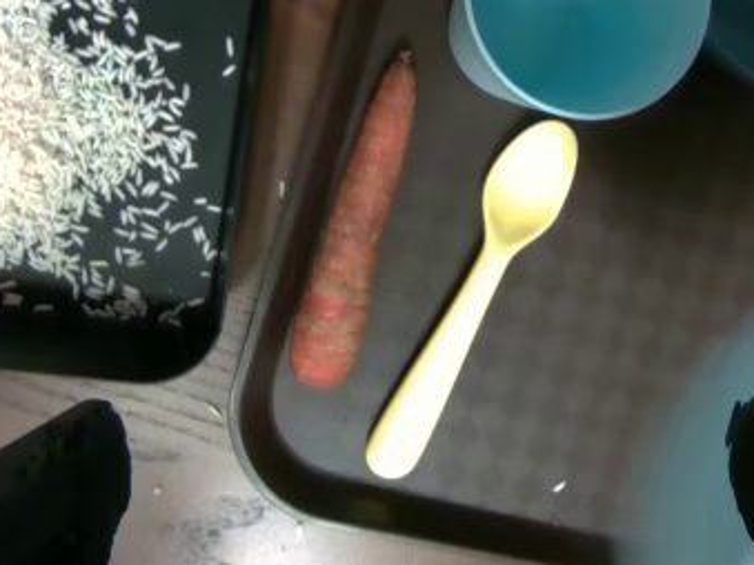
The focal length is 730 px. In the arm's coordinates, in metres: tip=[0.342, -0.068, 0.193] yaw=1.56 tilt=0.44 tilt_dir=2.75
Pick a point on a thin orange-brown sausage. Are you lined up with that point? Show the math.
Thin orange-brown sausage: at (332, 321)
Where the gripper would land: (338, 249)
Offset right in the image ~ -0.002 m
Offset up in the image ~ -0.026 m
Image right, in the arm's axes = (cos(yaw), sin(yaw)) = (cos(1.56), sin(1.56)) = (0.011, 1.000)
Image up, in the arm's axes = (-sin(yaw), cos(yaw)) = (-1.000, 0.011)
Move = offset right * image right + offset up * image up = -0.002 * (0.011, 1.000) + (-0.026) * (-1.000, 0.011) = (0.026, -0.002) m
New position = tip + move = (0.342, -0.068) + (0.026, -0.002) = (0.368, -0.070) m
Length of the move = sqrt(0.026**2 + (-0.002)**2) = 0.026 m
Lined up (within 0.02 m)? 0.026 >= 0.02, so no
